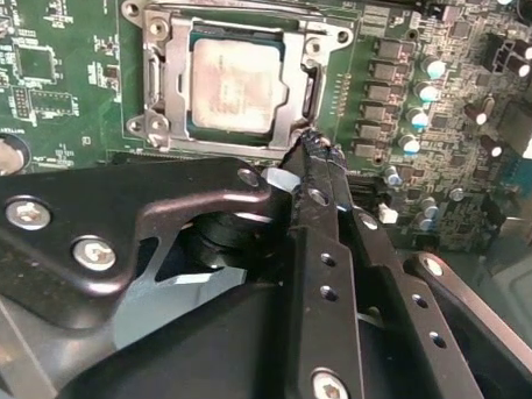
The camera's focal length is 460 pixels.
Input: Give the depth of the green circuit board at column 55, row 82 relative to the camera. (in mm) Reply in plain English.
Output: Seen from the camera, the green circuit board at column 55, row 82 lies at a depth of 217 millimeters.
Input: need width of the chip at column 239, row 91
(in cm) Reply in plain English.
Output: The chip at column 239, row 91 has a width of 4.3 centimeters.
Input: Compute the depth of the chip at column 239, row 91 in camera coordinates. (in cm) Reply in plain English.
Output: In camera coordinates, the chip at column 239, row 91 has a depth of 21.4 centimeters.
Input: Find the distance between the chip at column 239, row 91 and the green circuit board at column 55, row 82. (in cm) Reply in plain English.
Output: Measured point to point, the chip at column 239, row 91 and the green circuit board at column 55, row 82 are 8.8 centimeters apart.
